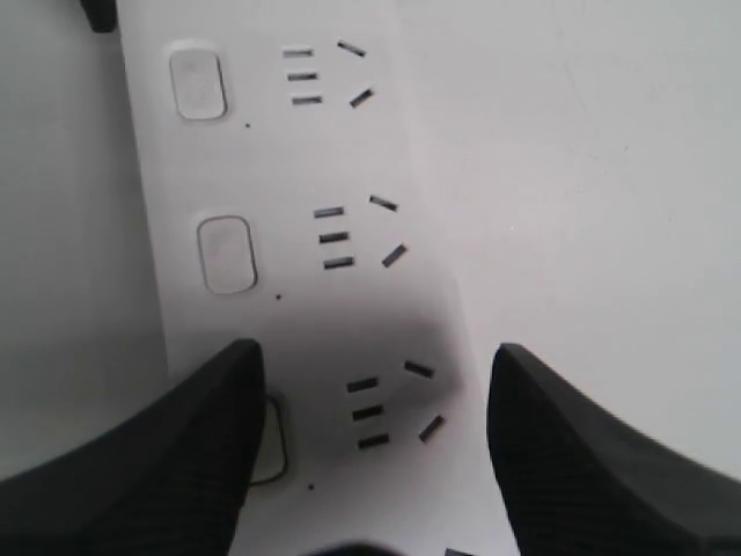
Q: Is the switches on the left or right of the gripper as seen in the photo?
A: Confirmed: left.
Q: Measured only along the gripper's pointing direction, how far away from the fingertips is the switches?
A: 0.7 inches along the approach axis.
